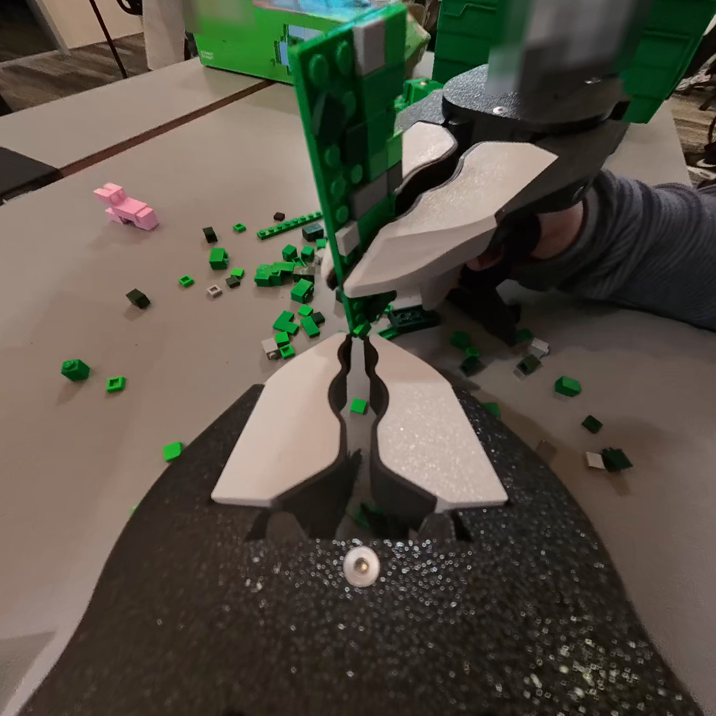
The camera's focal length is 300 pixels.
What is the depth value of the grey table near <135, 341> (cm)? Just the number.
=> 19.2
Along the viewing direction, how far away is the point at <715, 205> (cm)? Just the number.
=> 18.7
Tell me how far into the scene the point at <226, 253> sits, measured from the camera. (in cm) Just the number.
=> 23.5
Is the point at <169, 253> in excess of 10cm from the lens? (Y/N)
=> Y
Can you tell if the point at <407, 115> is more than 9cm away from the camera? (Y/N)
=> Y
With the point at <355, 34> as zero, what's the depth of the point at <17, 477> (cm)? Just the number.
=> 8.0
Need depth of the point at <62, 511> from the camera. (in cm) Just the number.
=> 13.8
